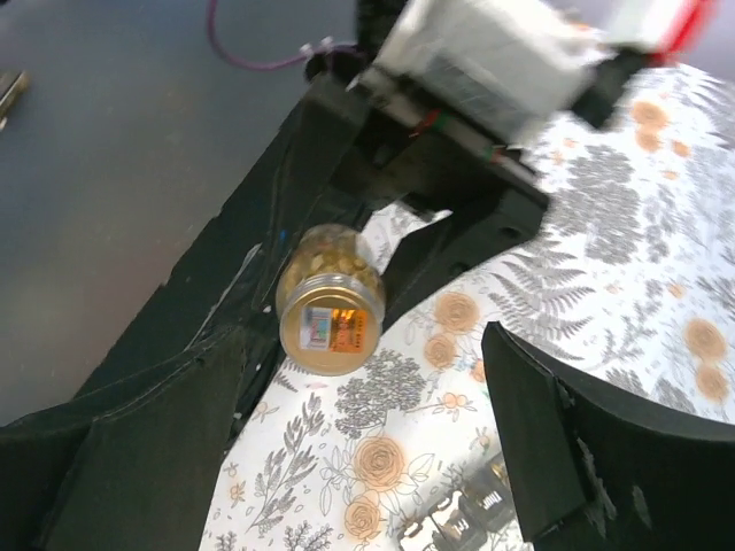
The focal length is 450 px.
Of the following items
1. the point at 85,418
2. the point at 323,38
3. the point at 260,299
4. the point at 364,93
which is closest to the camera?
the point at 85,418

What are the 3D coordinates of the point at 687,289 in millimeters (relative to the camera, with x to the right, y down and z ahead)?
(316, 9, 442)

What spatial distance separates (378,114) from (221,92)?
0.39 metres

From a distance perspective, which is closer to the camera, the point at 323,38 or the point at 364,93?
the point at 364,93

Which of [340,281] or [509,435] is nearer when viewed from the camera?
[509,435]

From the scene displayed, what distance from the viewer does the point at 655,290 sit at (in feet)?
1.44

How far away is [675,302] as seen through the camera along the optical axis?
0.43m

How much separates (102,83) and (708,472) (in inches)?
23.65

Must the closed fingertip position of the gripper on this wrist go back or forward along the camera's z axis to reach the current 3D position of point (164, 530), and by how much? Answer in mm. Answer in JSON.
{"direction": "back", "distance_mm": 56}

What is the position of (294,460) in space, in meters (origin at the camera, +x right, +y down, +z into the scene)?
(-0.057, 0.141, 0.350)

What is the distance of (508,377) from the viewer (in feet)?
0.41

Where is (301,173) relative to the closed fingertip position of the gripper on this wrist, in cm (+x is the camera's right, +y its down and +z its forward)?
(-2.5, -6.2, 3.2)

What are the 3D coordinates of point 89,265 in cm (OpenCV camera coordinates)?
(-25.1, -1.3, 40.3)

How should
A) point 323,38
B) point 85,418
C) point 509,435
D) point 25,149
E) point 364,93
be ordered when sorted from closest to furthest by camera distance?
point 85,418 < point 509,435 < point 364,93 < point 25,149 < point 323,38

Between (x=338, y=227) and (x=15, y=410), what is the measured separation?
31.3 centimetres

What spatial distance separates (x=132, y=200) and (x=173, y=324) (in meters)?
0.14

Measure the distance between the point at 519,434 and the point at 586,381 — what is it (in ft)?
0.09

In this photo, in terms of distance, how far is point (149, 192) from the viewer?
439 mm

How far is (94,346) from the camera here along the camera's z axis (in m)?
0.37

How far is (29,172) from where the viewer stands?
43.9cm

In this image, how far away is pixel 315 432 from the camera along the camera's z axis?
360 millimetres

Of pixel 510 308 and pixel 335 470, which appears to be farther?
pixel 510 308

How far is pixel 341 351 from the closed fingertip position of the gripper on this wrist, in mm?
33

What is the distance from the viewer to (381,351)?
0.39m

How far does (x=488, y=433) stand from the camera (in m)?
0.37

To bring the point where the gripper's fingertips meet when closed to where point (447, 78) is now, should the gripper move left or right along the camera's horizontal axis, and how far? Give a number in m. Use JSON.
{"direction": "right", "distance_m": 0.022}

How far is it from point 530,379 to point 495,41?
0.267 feet
